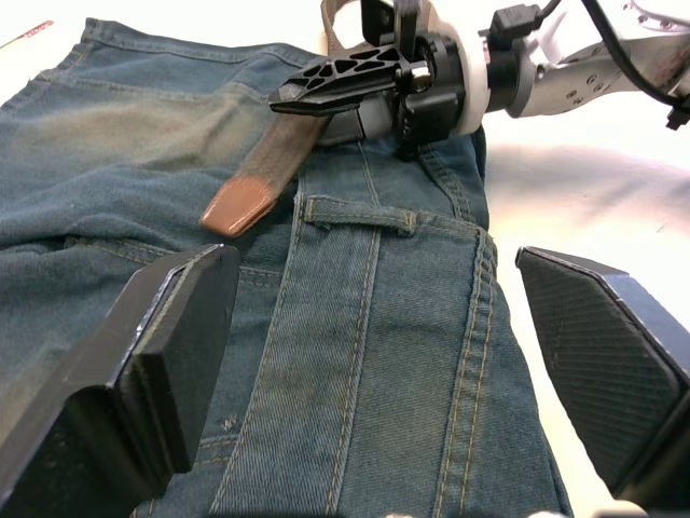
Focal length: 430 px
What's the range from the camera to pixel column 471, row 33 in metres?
0.225 m
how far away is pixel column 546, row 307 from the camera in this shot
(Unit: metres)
0.092 m
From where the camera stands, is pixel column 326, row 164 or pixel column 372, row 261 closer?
pixel column 372, row 261
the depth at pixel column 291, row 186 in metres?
0.248 m
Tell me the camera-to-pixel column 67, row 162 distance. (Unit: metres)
0.271 m
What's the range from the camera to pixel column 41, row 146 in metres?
0.279 m
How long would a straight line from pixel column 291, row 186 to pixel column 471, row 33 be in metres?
0.128 m
